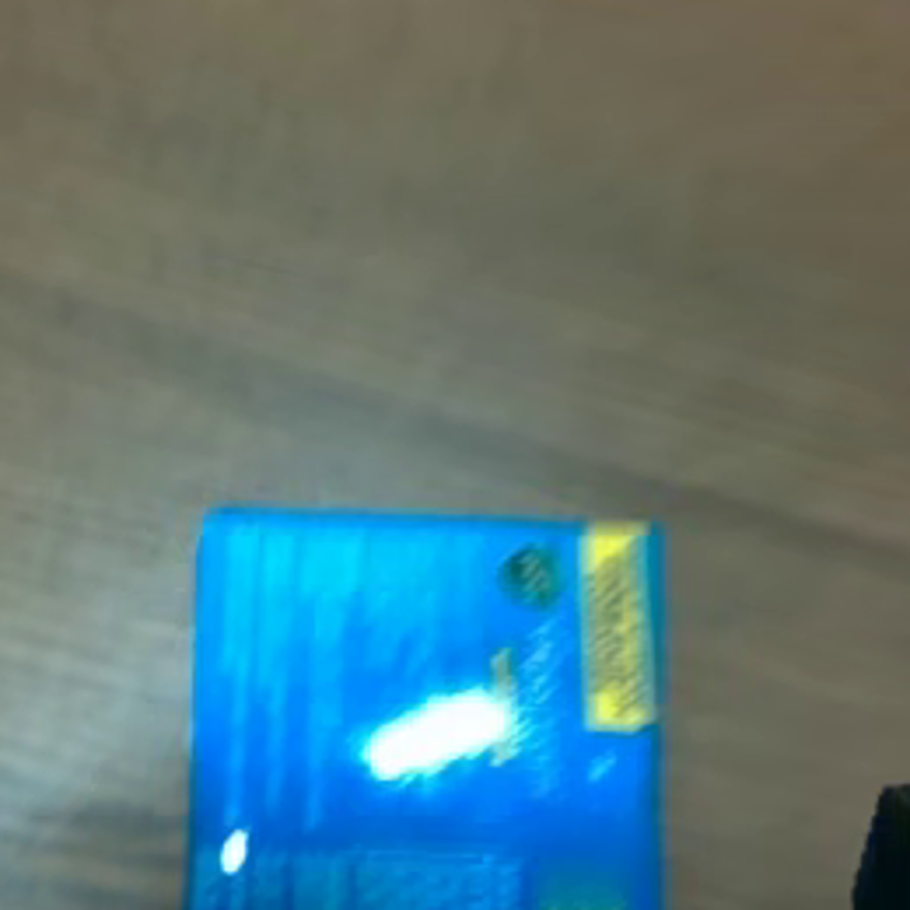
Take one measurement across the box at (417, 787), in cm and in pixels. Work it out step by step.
Actual span ~ 7.7 cm
Edges: (194, 787), (659, 787)
Span in pixels = 659 - 194 = 465 px
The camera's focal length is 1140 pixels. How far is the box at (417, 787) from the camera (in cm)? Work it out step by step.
Depth = focal length * actual span / span in pixels = 1140 * 7.7 / 465 = 18.9 cm
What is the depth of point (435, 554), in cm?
20.0
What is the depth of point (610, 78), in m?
0.26
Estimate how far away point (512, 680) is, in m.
0.19
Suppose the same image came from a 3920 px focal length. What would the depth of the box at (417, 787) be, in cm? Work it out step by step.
Depth = focal length * actual span / span in pixels = 3920 * 7.7 / 465 = 64.9 cm
